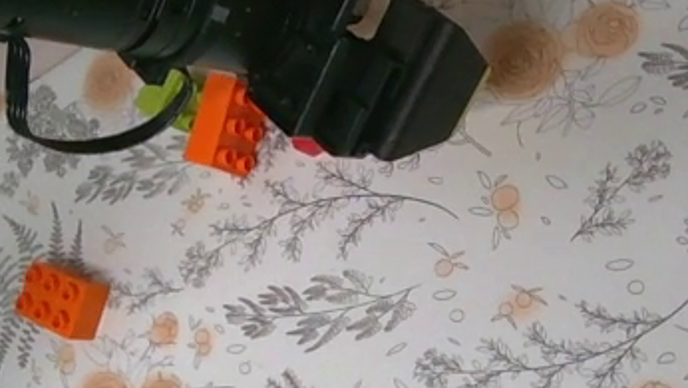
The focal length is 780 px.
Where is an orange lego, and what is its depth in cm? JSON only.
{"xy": [64, 303], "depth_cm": 43.0}
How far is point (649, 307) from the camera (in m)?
0.317
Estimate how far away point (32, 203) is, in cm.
48.6
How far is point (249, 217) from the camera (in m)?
0.412
